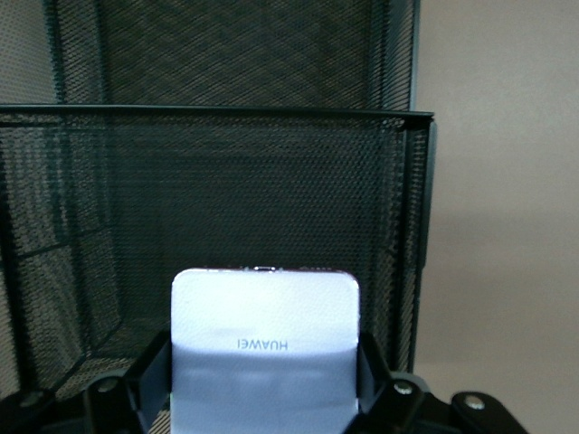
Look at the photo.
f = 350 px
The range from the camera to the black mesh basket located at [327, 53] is 313 mm.
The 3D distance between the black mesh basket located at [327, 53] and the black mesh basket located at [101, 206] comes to 247 mm.
